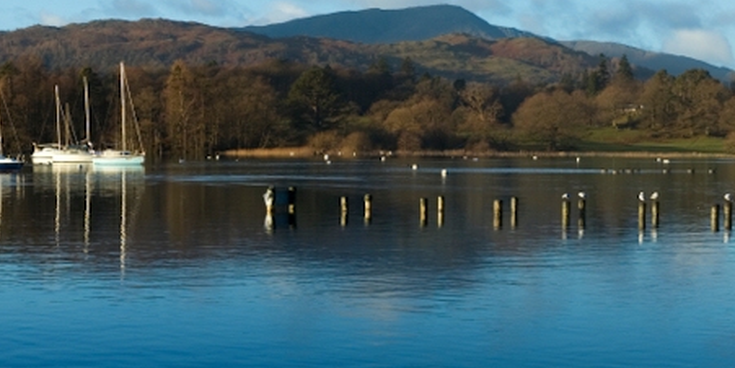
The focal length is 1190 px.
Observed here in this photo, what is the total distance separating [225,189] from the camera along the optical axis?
251ft

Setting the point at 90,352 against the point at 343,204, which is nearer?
the point at 90,352

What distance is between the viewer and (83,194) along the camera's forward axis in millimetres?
71770

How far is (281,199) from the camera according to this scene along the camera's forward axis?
62.0 meters

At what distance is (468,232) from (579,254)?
8654 millimetres

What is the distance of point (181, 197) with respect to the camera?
67743 millimetres

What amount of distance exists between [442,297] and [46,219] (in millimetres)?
28695

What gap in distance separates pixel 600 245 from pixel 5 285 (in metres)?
20.4

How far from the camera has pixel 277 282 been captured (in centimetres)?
3111

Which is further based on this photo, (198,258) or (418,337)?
(198,258)

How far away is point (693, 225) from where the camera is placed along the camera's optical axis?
50.2 m

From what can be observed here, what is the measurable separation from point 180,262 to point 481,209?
85.5ft

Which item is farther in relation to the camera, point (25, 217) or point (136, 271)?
point (25, 217)

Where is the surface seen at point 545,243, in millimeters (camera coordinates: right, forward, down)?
(6235, 41820, 2089)

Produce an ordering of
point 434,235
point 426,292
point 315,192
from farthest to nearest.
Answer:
point 315,192 > point 434,235 > point 426,292

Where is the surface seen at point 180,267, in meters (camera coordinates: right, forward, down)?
(-5.35, 34.40, 2.39)

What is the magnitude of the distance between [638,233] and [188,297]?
22675 mm

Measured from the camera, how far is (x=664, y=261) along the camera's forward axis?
36.6 metres

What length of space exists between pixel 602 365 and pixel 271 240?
2273 centimetres

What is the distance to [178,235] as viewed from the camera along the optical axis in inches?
1747

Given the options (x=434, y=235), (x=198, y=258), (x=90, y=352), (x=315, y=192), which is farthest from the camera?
(x=315, y=192)

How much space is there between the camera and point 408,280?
31.5 meters

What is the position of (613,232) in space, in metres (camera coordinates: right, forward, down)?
(9.64, 46.58, 1.89)
